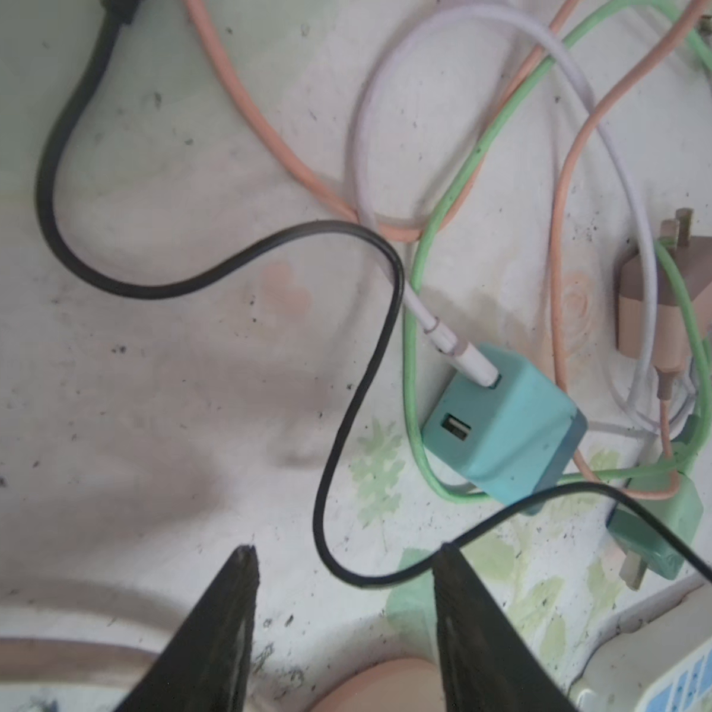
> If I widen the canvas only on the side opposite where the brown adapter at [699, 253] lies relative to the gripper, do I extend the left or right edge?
left
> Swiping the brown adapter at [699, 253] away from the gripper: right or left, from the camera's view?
right
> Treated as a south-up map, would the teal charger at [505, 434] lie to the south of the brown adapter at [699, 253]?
no
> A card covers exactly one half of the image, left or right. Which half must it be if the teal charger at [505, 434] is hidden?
right
